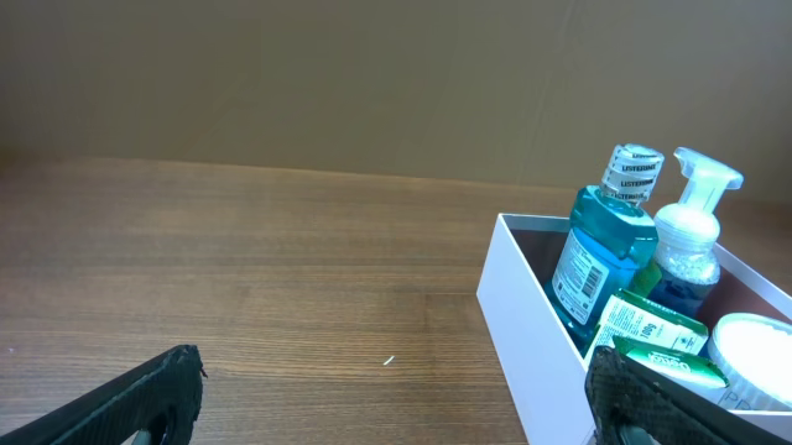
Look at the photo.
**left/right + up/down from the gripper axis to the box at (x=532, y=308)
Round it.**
right: 9 centimeters; down: 10 centimeters

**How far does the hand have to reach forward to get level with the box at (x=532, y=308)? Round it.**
roughly 15 centimeters

